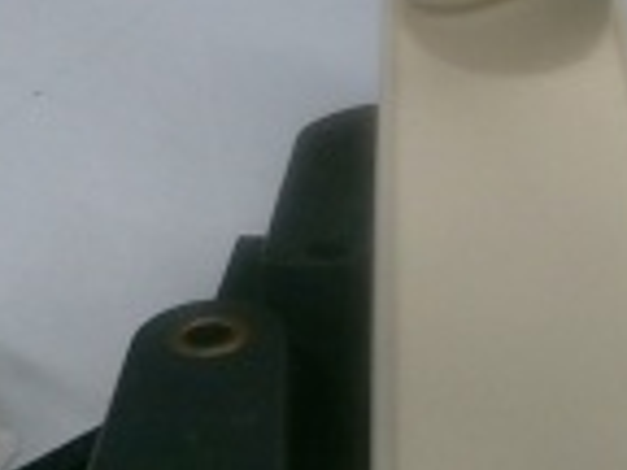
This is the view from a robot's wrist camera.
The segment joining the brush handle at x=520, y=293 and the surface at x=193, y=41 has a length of 8.2 in.
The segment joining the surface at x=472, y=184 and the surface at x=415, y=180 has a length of 0.2 in.
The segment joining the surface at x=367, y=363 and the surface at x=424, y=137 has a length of 1.0 in.
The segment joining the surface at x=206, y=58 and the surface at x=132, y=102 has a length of 1.1 in.
